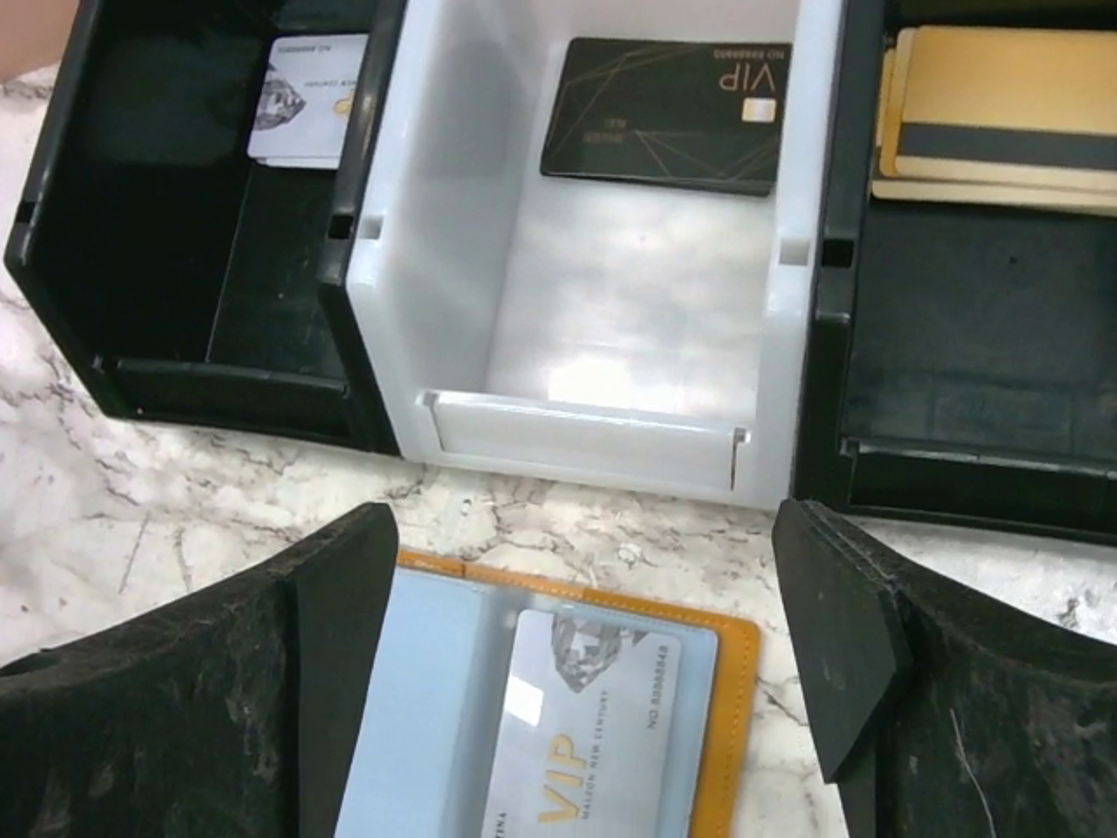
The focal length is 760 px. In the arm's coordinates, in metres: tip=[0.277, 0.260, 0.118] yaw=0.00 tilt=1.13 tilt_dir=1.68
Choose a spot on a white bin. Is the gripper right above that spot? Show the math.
White bin: pixel (582, 309)
Spot straight below the gripper: (671, 554)
Offset right in the image ≈ -0.029 m
Offset up in the image ≈ 0.086 m
Image right, in the arm's axes = (cos(yaw), sin(yaw)) = (cos(0.00), sin(0.00)) = (1.000, 0.000)
Image up, in the arm's axes = (-sin(yaw), cos(yaw)) = (0.000, 1.000)
Move = offset right × image right + offset up × image up = -0.029 × (1.000, 0.000) + 0.086 × (0.000, 1.000) = (-0.029, 0.086) m
Goal = tip + move = (0.277, 0.260) + (-0.029, 0.086) = (0.248, 0.346) m
Distance to move = √((-0.029)² + 0.086²) = 0.091 m
Lined up (within 0.02 m)? 0.091 ≥ 0.02, so no
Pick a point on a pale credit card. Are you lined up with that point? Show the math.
Pale credit card: pixel (592, 671)
Spot straight below the gripper: (671, 554)
Offset right in the image ≈ -0.026 m
Offset up in the image ≈ -0.036 m
Image right, in the arm's axes = (cos(yaw), sin(yaw)) = (cos(0.00), sin(0.00)) = (1.000, 0.000)
Image up, in the arm's axes = (-sin(yaw), cos(yaw)) = (0.000, 1.000)
Move = offset right × image right + offset up × image up = -0.026 × (1.000, 0.000) + (-0.036) × (0.000, 1.000) = (-0.026, -0.036) m
Goal = tip + move = (0.277, 0.260) + (-0.026, -0.036) = (0.251, 0.224) m
Distance to move = √((-0.026)² + (-0.036)²) = 0.044 m
Lined up (within 0.02 m)? 0.044 ≥ 0.02, so no
